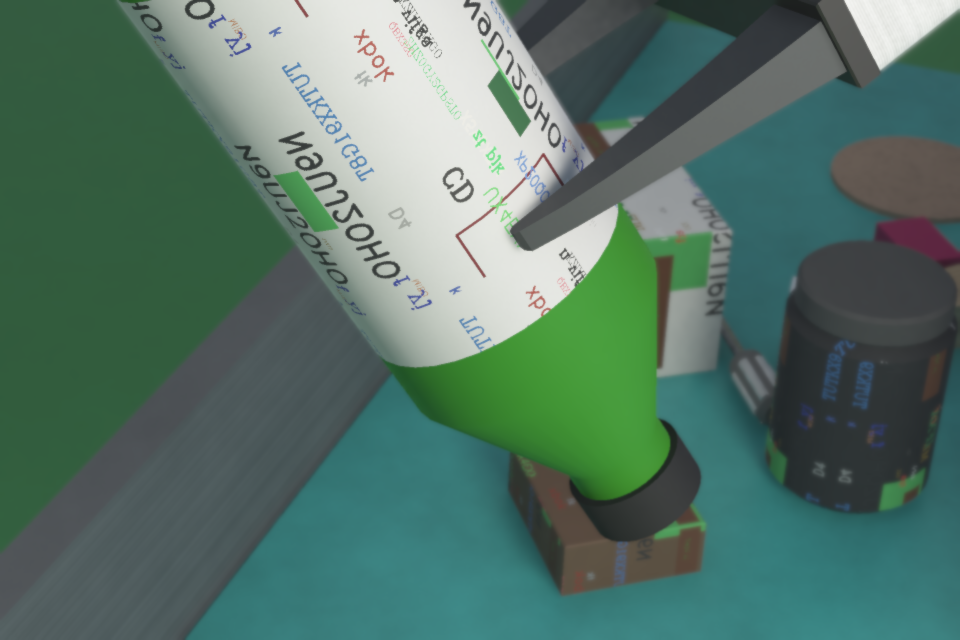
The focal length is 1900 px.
How far back from the lens is the jar located at (861, 376)? Answer in m. Answer in a sentence. From where the picture was taken, the jar located at (861, 376) is about 0.844 meters away.
How far back from the lens is the bottle located at (427, 219)? Answer in m. Answer in a sentence. From where the picture was taken, the bottle located at (427, 219) is about 0.391 meters away.
How far back from the lens is the spot at (914, 94)? Answer in m. Answer in a sentence. From where the picture was taken, the spot at (914, 94) is about 1.274 meters away.
How far back from the lens is the screwdriver located at (750, 375)? Answer in m. Answer in a sentence. From where the picture was taken, the screwdriver located at (750, 375) is about 0.954 meters away.
How far back from the lens is the spot at (155, 107)? Answer in m. Answer in a sentence. From where the picture was taken, the spot at (155, 107) is about 2.770 meters away.
How far back from the lens is the spot at (682, 617)? Answer in m. Answer in a sentence. From where the picture was taken, the spot at (682, 617) is about 0.827 meters away.
Can you tell how far the spot at (174, 377) is from the camera? Answer in m. Answer in a sentence. Along the camera's viewing axis, the spot at (174, 377) is 0.785 meters out.
